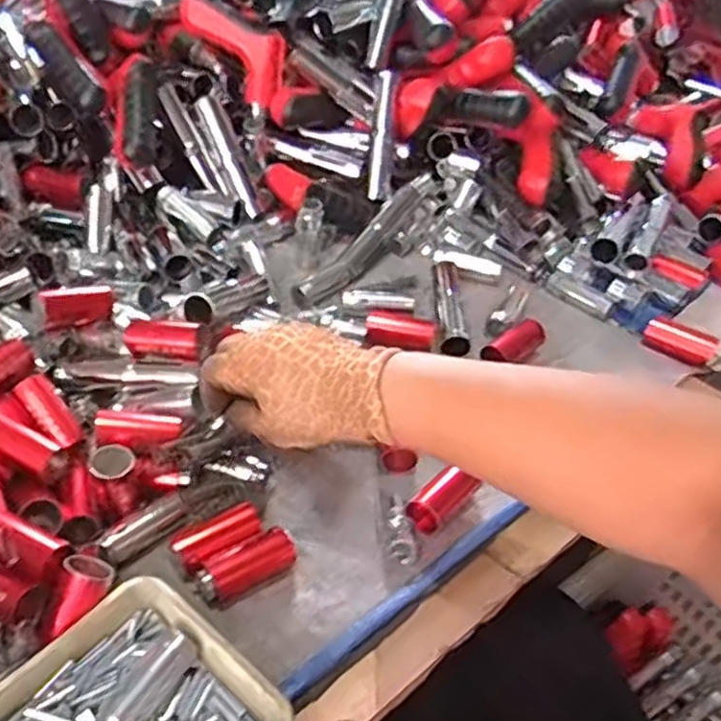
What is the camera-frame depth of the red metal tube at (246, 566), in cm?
50.1
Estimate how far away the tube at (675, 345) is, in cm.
69.4
